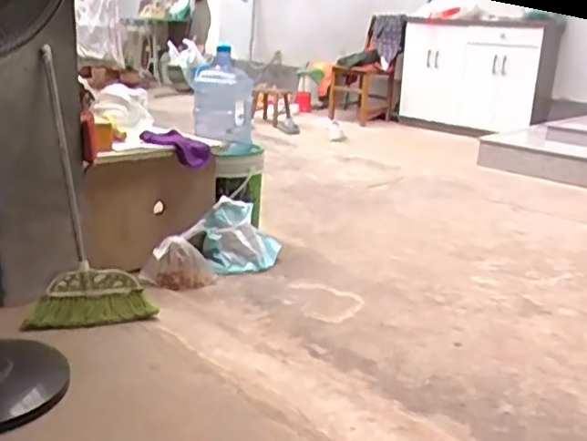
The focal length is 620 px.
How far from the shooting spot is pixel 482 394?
5.005ft

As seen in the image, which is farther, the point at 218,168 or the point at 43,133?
the point at 218,168

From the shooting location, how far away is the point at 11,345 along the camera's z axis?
1.457 meters

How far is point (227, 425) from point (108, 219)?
953 mm

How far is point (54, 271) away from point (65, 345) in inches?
11.60

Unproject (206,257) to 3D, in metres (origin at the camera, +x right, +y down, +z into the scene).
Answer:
(-0.307, 0.130, 2.201)

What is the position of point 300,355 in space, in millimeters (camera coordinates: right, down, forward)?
(19, 369, 1700)

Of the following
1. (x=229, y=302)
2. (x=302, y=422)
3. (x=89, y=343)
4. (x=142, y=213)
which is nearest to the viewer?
(x=302, y=422)

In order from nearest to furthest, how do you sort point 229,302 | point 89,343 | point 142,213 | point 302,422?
point 302,422, point 89,343, point 229,302, point 142,213

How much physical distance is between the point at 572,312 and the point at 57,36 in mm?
1632

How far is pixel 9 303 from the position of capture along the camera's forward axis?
179.2 cm

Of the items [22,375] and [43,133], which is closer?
[22,375]

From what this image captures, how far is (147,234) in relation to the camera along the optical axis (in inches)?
86.00

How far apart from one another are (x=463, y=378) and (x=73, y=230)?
3.679 ft

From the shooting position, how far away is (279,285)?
6.766 ft

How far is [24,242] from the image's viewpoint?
1.743 meters

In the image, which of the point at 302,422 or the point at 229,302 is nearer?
the point at 302,422

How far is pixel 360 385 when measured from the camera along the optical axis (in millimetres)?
1588

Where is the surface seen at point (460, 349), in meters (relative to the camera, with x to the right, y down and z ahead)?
(0.463, 0.357, 1.726)

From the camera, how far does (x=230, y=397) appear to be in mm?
1458

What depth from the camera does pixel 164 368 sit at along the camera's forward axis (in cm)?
152.9

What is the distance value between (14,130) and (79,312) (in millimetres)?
517

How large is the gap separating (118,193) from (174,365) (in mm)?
777
